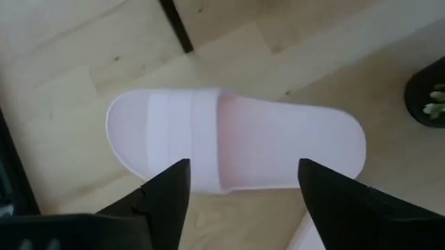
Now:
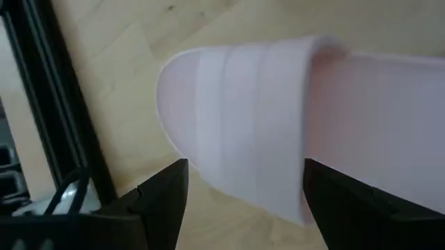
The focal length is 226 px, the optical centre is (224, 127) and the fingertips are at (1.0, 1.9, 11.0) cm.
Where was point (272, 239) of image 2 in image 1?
[199, 225]
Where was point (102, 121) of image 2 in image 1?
[30, 151]
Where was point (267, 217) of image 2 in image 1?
[193, 206]
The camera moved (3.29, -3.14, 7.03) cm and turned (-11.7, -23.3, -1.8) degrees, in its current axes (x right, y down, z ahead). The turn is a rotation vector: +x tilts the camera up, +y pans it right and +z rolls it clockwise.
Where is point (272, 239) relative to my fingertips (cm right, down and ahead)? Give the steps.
Match in image 1: (199, 225)
Lens distortion: small
Without the rotation = (199, 225) rotated by (11.7, 23.3, 1.8) degrees = (290, 177)
Shift in y = 177 − 239 = -62 px
Pixels from centre = 177 − 127 = 50 px
Depth = (focal length × move down − pixels from centre × move ahead) ÷ shift = (226 × (-3.14) − 50 × 7.03) ÷ (-62) = (-709.64 − 351.5) ÷ (-62) = -1061.14 ÷ (-62) = 17.1 cm
Right of the camera = (x − centre x) × depth ÷ focal length = (272 − 224) × 17.1 ÷ 226 = 3.6 cm
Down from the camera = (y − centre y) × depth ÷ focal length = (239 − 127) × 17.1 ÷ 226 = 8.5 cm
From the fingertips = (right, down, depth) − fingertips = (3.6, 8.5, 17.1) − (1.0, 1.9, 11.0) = (2.6, 6.6, 6.1) cm
Is that point where the fingertips would close? no
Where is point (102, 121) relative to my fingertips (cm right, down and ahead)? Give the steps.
Match in image 1: (30, 151)
Lens distortion: small
Without the rotation = (30, 151) rotated by (11.7, 23.3, 1.8) degrees = (153, 100)
Shift in x = 153 − 102 = 51 px
Pixels from centre = 153 − 224 = -71 px
Depth = (focal length × move right − pixels from centre × move ahead) ÷ shift = (226 × 3.29 − (-71) × 7.03) ÷ 51 = (743.54 − (-499.13)) ÷ 51 = 1242.67 ÷ 51 = 24.4 cm
Right of the camera = (x − centre x) × depth ÷ focal length = (102 − 224) × 24.4 ÷ 226 = -13.2 cm
Down from the camera = (y − centre y) × depth ÷ focal length = (121 − 127) × 24.4 ÷ 226 = -0.6 cm
From the fingertips = (right, down, depth) − fingertips = (-13.2, -0.6, 24.4) − (1.0, 1.9, 11.0) = (-14.2, -2.5, 13.4) cm
Is that point where the fingertips would close? no
